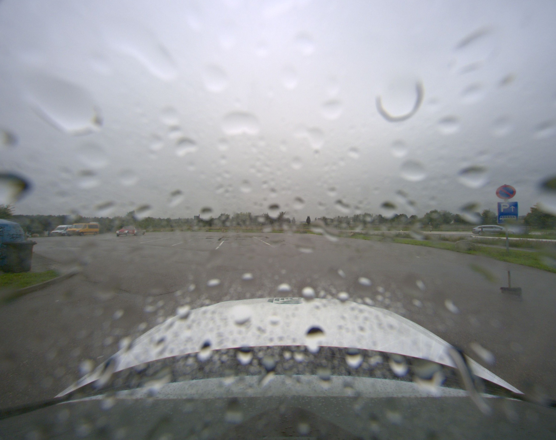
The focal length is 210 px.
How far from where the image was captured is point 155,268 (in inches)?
286

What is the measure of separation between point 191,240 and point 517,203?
23.6 m

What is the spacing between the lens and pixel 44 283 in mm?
5169

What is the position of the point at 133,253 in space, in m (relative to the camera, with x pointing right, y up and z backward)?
(-7.95, -1.85, -11.18)

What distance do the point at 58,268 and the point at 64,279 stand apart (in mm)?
1580

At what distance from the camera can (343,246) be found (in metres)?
13.0

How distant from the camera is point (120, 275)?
20.9 feet

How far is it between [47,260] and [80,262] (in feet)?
3.61

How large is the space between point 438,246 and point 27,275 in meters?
16.3

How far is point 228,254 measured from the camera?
10.6m

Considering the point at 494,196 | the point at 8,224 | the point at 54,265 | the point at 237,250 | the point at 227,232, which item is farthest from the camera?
the point at 227,232

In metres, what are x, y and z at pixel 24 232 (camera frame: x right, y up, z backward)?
(-8.98, -0.46, -7.24)

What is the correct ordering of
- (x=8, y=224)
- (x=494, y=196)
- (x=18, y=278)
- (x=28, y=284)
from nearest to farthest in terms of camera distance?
(x=28, y=284), (x=18, y=278), (x=8, y=224), (x=494, y=196)

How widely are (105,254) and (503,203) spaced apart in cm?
1880

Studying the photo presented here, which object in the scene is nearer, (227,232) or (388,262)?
(388,262)

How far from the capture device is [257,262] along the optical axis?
8.17 m

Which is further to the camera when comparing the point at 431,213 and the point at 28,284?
the point at 431,213

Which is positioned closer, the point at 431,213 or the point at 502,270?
the point at 502,270

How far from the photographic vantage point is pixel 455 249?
32.4ft

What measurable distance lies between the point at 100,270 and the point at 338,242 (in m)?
13.7

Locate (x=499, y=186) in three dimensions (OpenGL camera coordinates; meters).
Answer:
(9.07, 1.32, -8.65)

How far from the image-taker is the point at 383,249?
10962 mm

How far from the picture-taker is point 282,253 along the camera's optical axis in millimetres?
10487
